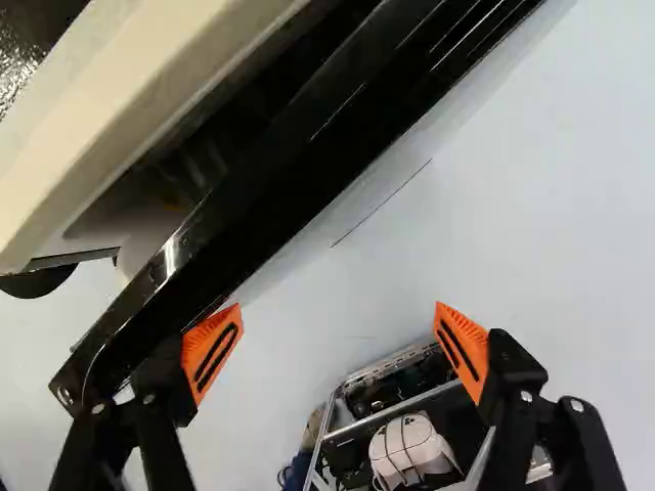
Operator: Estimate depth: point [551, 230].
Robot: Its depth is about 0.788 meters.
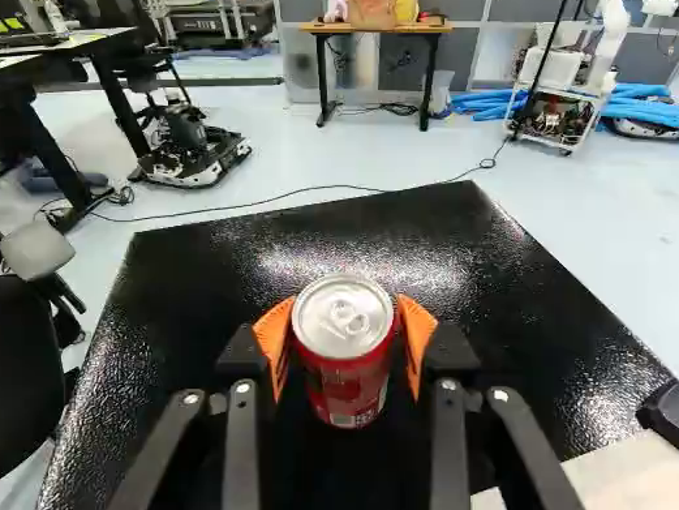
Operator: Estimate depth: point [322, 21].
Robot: Its depth is about 2.412 meters.
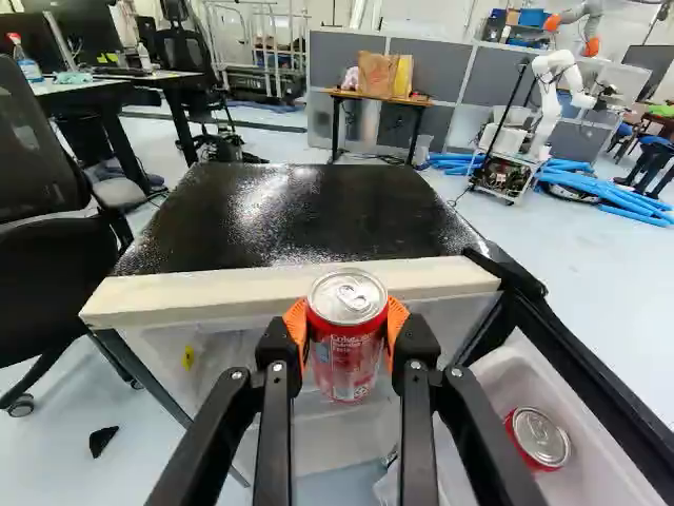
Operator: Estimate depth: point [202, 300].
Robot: Its depth is about 0.235 meters.
